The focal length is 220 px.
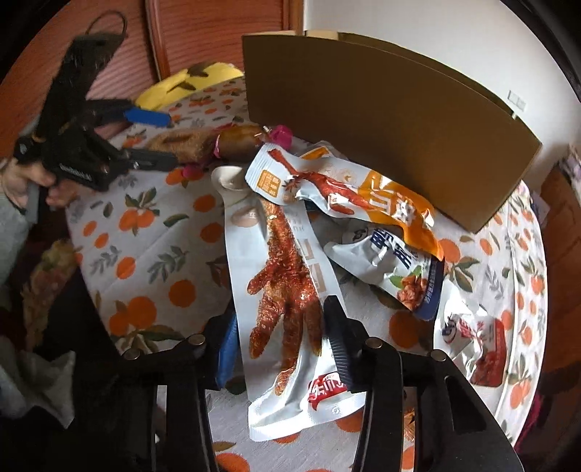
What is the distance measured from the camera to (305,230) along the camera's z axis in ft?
0.458

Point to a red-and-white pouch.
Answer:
(479,345)

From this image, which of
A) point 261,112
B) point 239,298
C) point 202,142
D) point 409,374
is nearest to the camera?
point 409,374

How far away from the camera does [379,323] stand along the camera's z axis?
12.9 cm

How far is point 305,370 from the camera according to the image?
0.097 meters

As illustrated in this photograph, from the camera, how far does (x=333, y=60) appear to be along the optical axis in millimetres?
141

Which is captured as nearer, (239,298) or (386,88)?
(239,298)

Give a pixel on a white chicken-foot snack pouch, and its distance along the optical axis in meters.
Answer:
(283, 291), 0.114 meters

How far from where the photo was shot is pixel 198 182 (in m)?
0.201

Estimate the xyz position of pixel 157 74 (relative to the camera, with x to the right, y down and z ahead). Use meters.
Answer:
(-0.443, -0.579, 0.520)

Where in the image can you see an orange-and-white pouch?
[341, 192]

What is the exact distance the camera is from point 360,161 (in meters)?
0.211

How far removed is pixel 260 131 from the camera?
0.193 meters

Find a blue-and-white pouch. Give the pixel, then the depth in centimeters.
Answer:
[396, 265], 13.2 centimeters

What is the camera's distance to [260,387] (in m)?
0.091

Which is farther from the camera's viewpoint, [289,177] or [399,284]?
[289,177]

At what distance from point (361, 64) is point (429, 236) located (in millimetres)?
147

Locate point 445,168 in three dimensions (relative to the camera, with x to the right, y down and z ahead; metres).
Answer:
(0.139, -0.062, 0.149)

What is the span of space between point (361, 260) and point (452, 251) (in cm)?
10.4

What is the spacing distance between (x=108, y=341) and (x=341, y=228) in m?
0.199

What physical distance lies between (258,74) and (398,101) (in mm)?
153
